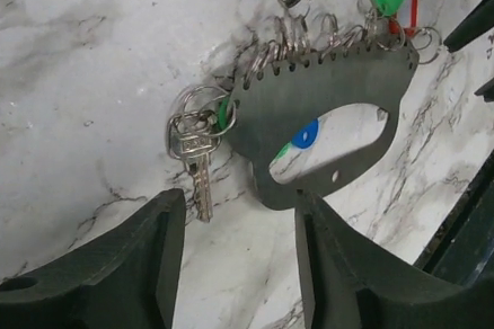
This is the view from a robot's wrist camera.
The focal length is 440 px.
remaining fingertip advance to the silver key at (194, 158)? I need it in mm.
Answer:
Roughly 42 mm ahead of the tips.
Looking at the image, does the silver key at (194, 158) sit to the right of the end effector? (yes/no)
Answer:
no
